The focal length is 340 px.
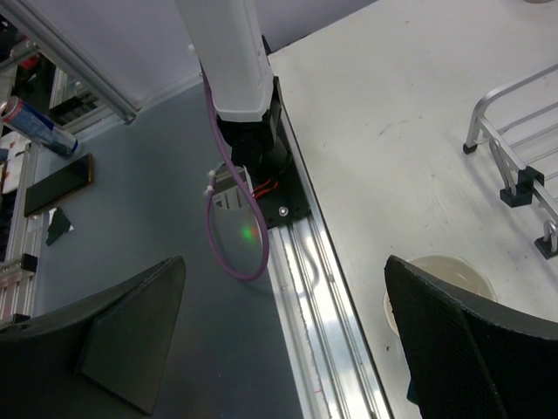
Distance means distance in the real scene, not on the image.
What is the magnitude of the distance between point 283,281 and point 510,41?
451 mm

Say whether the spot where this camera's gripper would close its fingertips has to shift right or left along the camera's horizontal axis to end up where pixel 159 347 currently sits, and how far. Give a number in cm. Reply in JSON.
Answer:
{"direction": "left", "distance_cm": 4.2}

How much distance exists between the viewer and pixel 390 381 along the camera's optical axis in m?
0.358

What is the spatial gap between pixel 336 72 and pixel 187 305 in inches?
16.87

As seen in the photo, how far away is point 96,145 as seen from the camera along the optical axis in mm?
697

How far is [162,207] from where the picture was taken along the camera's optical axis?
562 millimetres

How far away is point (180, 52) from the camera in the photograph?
0.632m

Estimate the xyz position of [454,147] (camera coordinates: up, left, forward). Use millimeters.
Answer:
(85, -215, 435)

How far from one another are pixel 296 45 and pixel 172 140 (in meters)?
0.283

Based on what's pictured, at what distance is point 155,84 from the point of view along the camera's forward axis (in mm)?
673

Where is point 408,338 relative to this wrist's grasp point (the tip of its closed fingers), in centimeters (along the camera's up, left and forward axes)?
(-2.5, -4.4, -3.1)

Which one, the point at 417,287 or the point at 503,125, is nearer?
the point at 417,287

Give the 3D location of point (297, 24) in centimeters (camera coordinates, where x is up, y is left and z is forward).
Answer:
(35.7, -2.2, 63.8)

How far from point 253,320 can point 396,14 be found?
0.534 metres

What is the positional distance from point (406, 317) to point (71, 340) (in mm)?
100

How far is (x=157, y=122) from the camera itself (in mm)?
655

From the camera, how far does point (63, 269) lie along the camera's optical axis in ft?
1.930

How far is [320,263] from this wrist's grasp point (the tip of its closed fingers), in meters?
0.291

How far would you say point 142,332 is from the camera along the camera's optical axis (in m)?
0.104

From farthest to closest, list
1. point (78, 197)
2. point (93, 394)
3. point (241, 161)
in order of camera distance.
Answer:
point (78, 197) → point (241, 161) → point (93, 394)

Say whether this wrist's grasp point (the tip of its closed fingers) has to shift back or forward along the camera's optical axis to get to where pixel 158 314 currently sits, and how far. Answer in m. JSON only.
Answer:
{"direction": "back", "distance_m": 0.033}

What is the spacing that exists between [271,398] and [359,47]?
533 mm

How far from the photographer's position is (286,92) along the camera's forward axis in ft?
1.901

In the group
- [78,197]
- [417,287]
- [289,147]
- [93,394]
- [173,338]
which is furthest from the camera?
[78,197]

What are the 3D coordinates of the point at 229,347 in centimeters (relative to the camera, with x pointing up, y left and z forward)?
(-16.7, 7.1, 42.9)

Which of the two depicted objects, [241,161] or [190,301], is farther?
[190,301]
